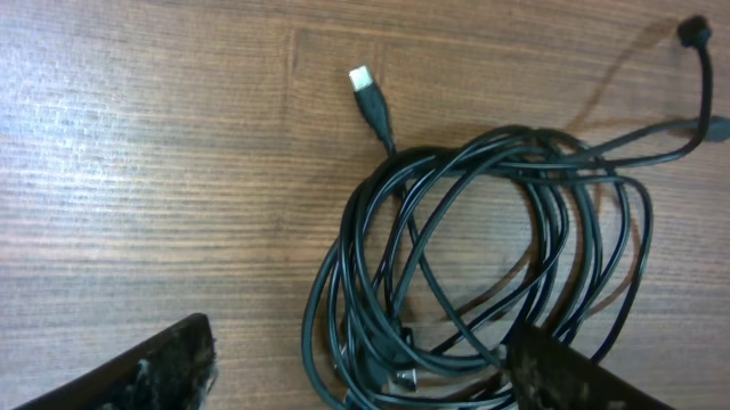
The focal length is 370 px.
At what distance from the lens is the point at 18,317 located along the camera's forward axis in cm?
13.1

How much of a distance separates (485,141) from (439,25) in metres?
0.057

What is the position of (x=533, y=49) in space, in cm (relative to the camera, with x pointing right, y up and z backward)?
(7.8, 7.3, -17.1)

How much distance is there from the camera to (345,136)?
154mm

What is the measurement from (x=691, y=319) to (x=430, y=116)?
0.184m

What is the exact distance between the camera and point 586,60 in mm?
177

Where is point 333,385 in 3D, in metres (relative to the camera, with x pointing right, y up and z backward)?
(-0.013, -0.077, -0.157)

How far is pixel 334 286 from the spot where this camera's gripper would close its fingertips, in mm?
41

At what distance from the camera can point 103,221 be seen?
0.445 feet

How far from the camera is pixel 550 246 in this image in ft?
0.568

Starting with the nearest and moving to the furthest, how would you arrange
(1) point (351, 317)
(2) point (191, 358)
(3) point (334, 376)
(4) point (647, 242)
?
(2) point (191, 358), (1) point (351, 317), (3) point (334, 376), (4) point (647, 242)

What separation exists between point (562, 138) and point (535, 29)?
0.053m

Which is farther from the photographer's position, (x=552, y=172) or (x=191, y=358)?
(x=552, y=172)

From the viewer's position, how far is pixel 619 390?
61 mm

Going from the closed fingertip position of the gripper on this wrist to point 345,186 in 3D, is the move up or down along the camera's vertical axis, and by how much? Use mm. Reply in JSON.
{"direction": "up", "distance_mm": 42}

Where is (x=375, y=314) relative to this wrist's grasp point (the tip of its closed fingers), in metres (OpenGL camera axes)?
(0.005, -0.003, -0.031)

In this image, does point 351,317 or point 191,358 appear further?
point 351,317

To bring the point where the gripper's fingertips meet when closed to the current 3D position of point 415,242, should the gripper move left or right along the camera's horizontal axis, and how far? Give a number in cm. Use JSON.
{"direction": "right", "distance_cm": 2.0}

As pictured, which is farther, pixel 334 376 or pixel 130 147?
pixel 334 376

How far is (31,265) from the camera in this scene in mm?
131

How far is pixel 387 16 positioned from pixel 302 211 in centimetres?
8.9

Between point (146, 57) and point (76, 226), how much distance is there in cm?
6.7

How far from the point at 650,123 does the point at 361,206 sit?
16.2 cm

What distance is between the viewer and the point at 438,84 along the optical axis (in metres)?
0.161

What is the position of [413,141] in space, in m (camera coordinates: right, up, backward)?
(0.021, 0.028, -0.160)

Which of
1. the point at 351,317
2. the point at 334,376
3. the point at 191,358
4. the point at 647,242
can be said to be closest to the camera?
the point at 191,358

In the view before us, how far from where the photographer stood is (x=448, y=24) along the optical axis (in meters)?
0.161
